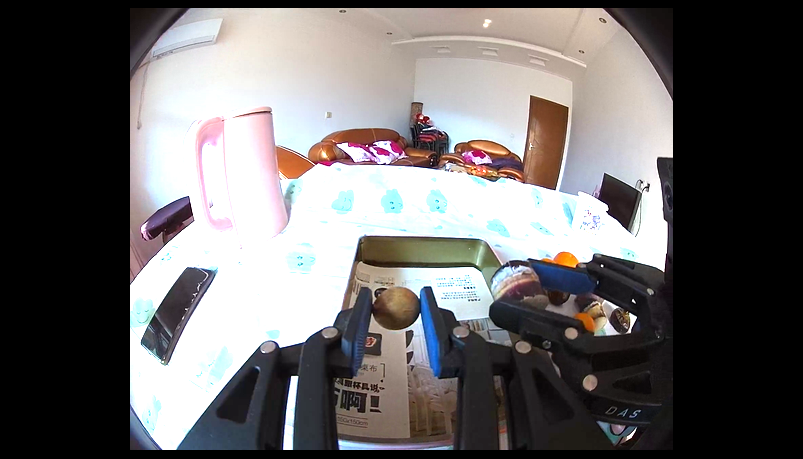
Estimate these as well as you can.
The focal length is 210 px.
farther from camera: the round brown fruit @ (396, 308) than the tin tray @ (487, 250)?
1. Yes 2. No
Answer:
2.
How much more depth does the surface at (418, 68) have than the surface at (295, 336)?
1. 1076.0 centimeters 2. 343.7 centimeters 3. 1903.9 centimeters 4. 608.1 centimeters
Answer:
2.
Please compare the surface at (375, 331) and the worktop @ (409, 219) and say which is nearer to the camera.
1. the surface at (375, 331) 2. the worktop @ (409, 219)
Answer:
1.
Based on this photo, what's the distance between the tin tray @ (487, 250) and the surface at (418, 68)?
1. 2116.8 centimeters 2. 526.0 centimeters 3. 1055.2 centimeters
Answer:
2.
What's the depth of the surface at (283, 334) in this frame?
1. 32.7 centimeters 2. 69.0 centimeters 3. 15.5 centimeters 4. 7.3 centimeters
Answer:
3.
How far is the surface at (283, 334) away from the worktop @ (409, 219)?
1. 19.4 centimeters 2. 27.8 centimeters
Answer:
2.
